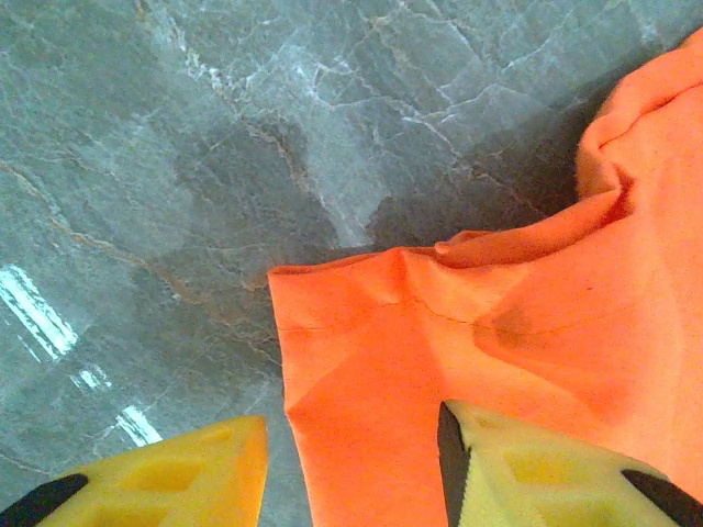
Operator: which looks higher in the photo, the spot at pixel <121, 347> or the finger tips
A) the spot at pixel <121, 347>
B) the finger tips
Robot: A
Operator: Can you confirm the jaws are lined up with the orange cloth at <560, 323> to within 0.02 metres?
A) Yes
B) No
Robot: B
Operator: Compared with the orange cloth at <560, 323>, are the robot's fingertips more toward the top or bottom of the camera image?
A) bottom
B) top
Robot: A
